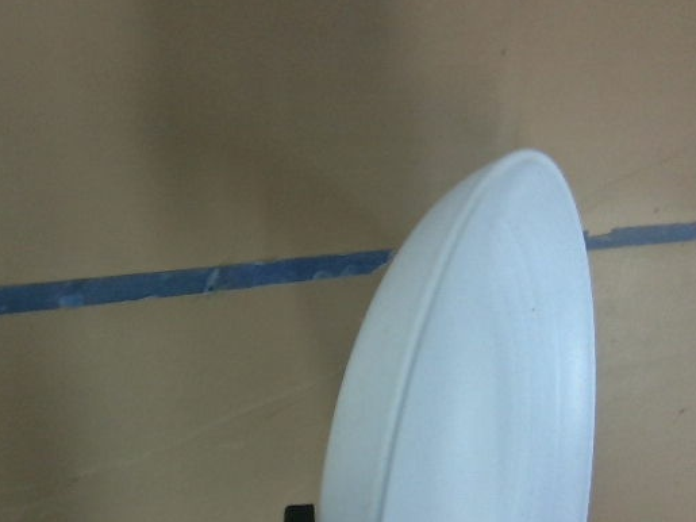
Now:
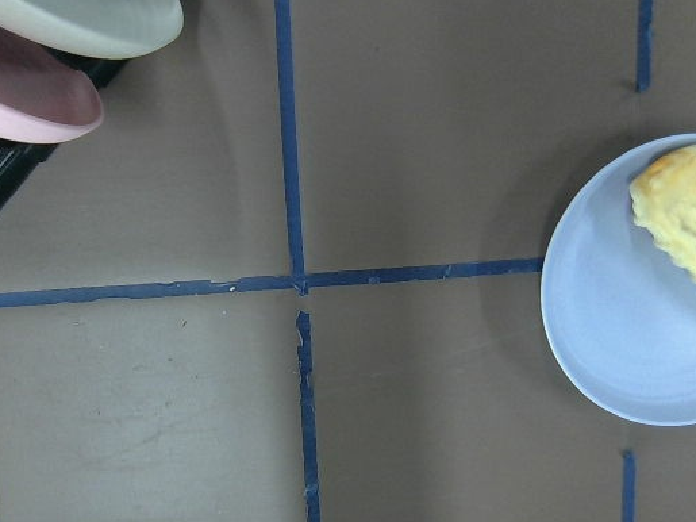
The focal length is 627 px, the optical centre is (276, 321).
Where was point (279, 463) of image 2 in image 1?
out of view
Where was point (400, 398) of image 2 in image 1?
[134, 506]
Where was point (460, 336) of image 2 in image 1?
[236, 390]
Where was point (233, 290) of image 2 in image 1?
out of view
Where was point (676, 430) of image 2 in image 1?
hidden
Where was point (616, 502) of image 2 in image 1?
out of view
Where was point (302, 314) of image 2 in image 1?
out of view
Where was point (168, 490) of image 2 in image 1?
out of view
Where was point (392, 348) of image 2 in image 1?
[115, 423]
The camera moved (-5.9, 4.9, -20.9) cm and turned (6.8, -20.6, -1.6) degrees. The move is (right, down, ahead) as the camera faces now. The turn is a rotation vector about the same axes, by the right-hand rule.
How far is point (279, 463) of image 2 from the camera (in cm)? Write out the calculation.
In image 1: out of view, so can't triangulate
Depth ≈ 46.2 cm
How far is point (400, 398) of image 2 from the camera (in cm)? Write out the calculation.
In image 1: (134, 506)
Lens distortion: small
Without the rotation = (134, 506) rotated by (-6.8, 20.6, 1.6) degrees = (355, 586)
Parallax in y = 586 − 398 = 188 px
Pixels from centre = 586 − 321 = 265 px
Depth = (focal length × move down − pixels from centre × move ahead) / parallax = (627 × 4.9 − 265 × (-20.9)) / 188 = (3072.3 − (-5538.5)) / 188 = 8610.8 / 188 = 45.8 cm
